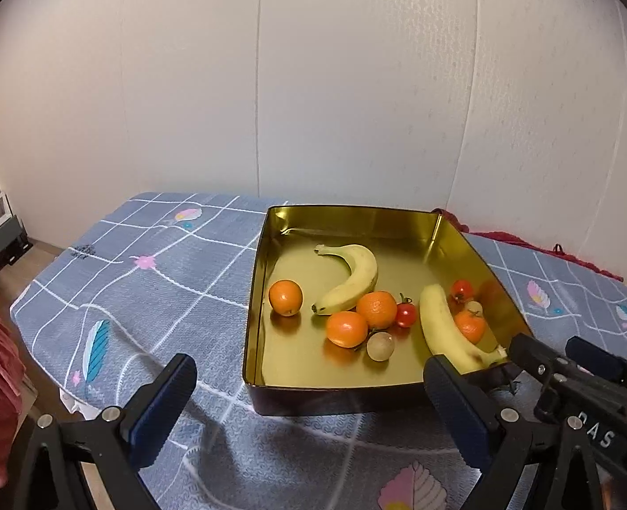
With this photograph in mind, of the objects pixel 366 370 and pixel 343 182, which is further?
pixel 343 182

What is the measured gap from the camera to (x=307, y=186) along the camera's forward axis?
1.784 ft

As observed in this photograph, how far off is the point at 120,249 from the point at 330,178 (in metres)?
0.407

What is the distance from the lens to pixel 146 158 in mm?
583

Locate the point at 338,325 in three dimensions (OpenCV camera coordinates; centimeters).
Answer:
(2.3, 6.4, 24.2)

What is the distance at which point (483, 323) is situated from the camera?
0.789 ft

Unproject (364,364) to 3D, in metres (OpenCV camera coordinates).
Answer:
(0.048, 0.100, 0.233)

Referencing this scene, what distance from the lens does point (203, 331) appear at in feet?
0.823

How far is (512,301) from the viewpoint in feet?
0.794

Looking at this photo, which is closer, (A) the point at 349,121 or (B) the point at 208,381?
(B) the point at 208,381

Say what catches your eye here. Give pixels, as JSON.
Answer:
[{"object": "gold tin tray", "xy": [262, 249]}]

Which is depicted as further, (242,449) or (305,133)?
(305,133)

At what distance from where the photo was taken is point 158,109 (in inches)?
19.85

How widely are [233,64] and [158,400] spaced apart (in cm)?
57.2

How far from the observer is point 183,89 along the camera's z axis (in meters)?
0.472

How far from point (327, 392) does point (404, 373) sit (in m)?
0.101

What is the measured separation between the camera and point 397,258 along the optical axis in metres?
0.378

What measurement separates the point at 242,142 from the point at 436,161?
1.267 ft
